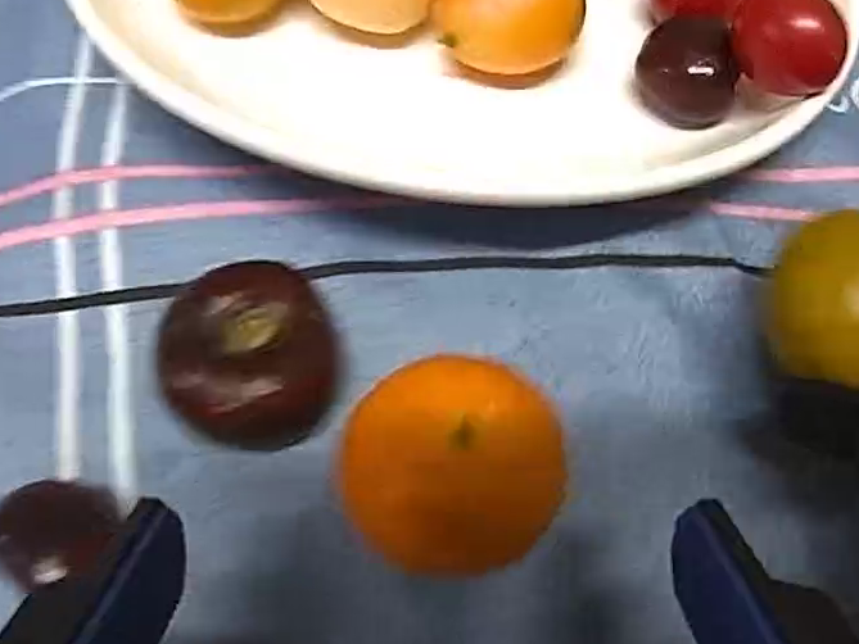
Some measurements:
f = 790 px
How much jaw opening does the small dark fruit located at 243,350 require? Use mm. Roughly is fine. 39
would the orange fruit located at 450,456 be more than 100 millimeters across
Return a boolean. False
